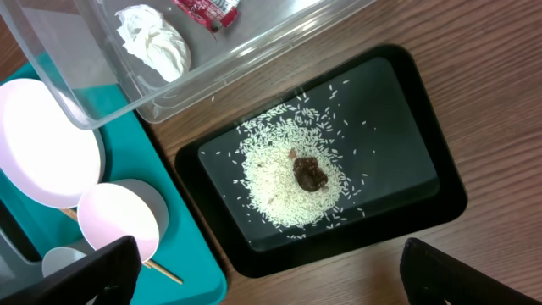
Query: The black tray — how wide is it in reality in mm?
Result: 194
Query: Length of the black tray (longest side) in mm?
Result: 283
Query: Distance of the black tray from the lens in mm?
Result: 312
